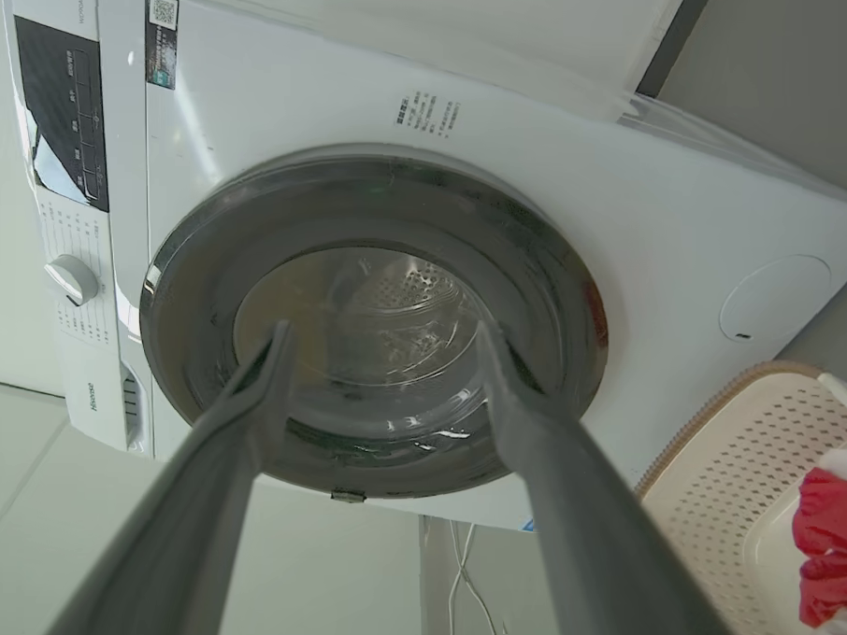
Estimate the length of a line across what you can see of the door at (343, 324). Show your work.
Real span: about 45.7 cm
Edge pixels: (140, 322), (595, 328)
Span in the image = sqrt((595 - 140)^2 + (328 - 322)^2) = 455 px
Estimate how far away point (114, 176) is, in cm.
43.3
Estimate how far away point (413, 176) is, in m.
0.358
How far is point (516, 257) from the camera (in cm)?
40.7
